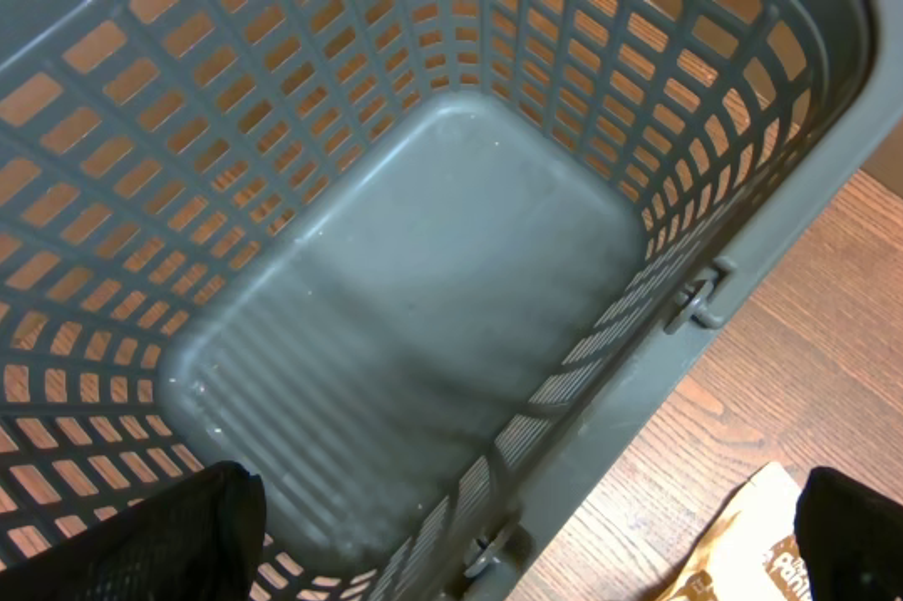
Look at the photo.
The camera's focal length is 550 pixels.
axial distance tip to the grey basket at (818, 184) (mm)	82
the grey basket at (818, 184) alignment move from the tool axis (mm)	85 to the right, 35 up
